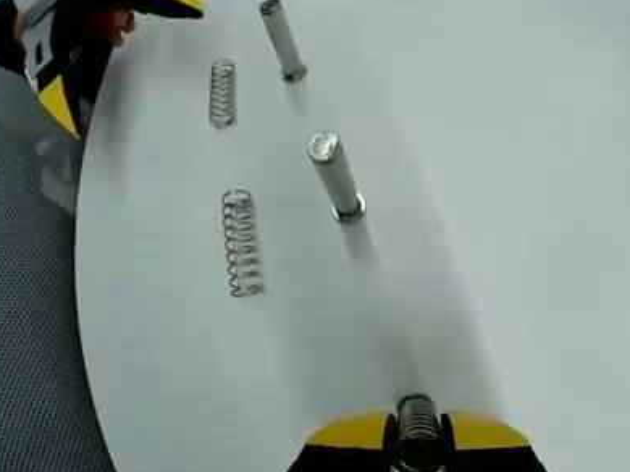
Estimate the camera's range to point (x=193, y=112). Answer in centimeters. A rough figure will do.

22 cm

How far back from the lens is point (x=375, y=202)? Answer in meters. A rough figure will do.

0.16 m

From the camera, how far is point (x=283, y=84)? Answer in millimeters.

205 mm

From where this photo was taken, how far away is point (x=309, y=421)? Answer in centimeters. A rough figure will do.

14 cm

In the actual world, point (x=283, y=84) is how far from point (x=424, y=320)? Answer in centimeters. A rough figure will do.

16 cm

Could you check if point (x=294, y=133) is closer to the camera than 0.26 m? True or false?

True

